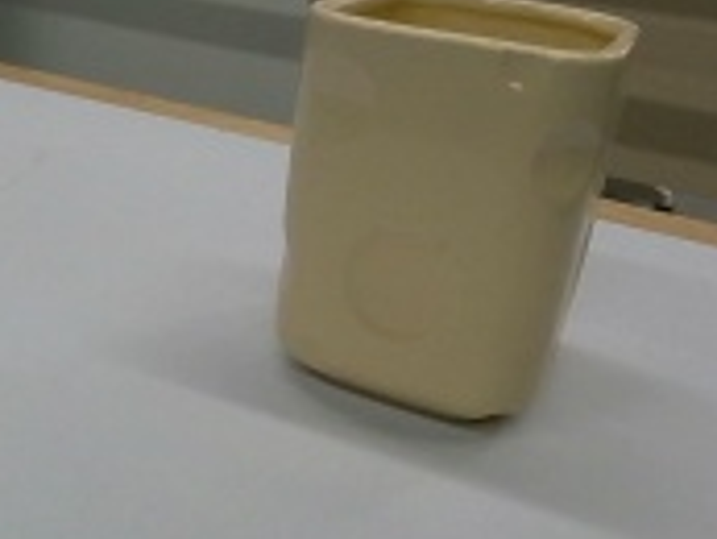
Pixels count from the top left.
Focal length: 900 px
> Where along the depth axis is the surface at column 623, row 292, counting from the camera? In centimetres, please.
37 cm or so.
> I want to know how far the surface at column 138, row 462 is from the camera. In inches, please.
That's 9 in.
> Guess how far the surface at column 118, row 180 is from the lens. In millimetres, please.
The surface at column 118, row 180 sits about 408 mm away.
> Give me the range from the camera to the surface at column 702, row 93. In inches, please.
Roughly 55 in.
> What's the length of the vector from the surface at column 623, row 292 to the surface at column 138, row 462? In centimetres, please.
Looks like 22 cm.
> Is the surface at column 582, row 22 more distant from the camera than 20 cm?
Yep.
